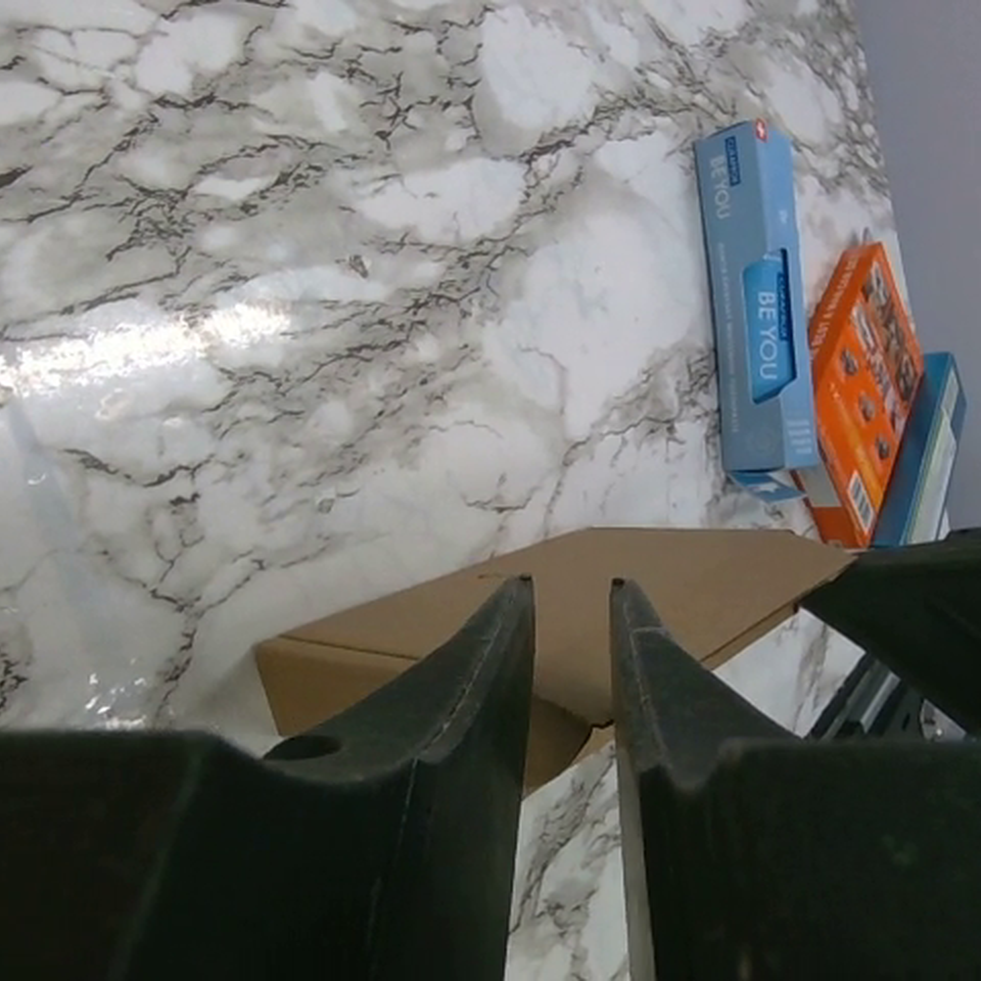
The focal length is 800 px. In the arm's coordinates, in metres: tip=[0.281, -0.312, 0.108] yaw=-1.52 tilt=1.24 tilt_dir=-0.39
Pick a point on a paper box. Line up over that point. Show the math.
Paper box: at (699, 583)
Spot straight below the gripper: (296, 608)
Error right in the image ≈ 0.069 m
Error up in the image ≈ 0.006 m
Image right, in the arm's axes = (cos(yaw), sin(yaw)) = (cos(-1.52), sin(-1.52)) = (0.051, -0.999)
Image up, in the arm's axes = (-sin(yaw), cos(yaw)) = (0.999, 0.051)
Move = error right · image right + error up · image up = 0.069 · (0.051, -0.999) + 0.006 · (0.999, 0.051) = (0.010, -0.069) m
Target = tip + move = (0.281, -0.312) + (0.010, -0.069) = (0.291, -0.381) m
Distance to move = √(0.010² + (-0.069)²) = 0.070 m
Lined up already (within 0.02 m)? 0.070 ≥ 0.02, so no
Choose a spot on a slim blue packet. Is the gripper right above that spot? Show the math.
Slim blue packet: at (755, 307)
Spot straight below the gripper: (296, 608)
Error right in the image ≈ 0.206 m
Error up in the image ≈ 0.140 m
Image right, in the arm's axes = (cos(yaw), sin(yaw)) = (cos(-1.52), sin(-1.52)) = (0.051, -0.999)
Image up, in the arm's axes = (-sin(yaw), cos(yaw)) = (0.999, 0.051)
Move = error right · image right + error up · image up = 0.206 · (0.051, -0.999) + 0.140 · (0.999, 0.051) = (0.150, -0.199) m
Target = tip + move = (0.281, -0.312) + (0.150, -0.199) = (0.431, -0.511) m
Distance to move = √(0.150² + (-0.199)²) = 0.249 m
Lined up (within 0.02 m)? 0.249 ≥ 0.02, so no
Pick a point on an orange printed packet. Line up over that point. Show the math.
Orange printed packet: at (863, 379)
Spot straight below the gripper: (296, 608)
Error right in the image ≈ 0.325 m
Error up in the image ≈ 0.134 m
Image right, in the arm's axes = (cos(yaw), sin(yaw)) = (cos(-1.52), sin(-1.52)) = (0.051, -0.999)
Image up, in the arm's axes = (-sin(yaw), cos(yaw)) = (0.999, 0.051)
Move = error right · image right + error up · image up = 0.325 · (0.051, -0.999) + 0.134 · (0.999, 0.051) = (0.150, -0.318) m
Target = tip + move = (0.281, -0.312) + (0.150, -0.318) = (0.431, -0.630) m
Distance to move = √(0.150² + (-0.318)²) = 0.352 m
Lined up already (within 0.02 m)? 0.352 ≥ 0.02, so no
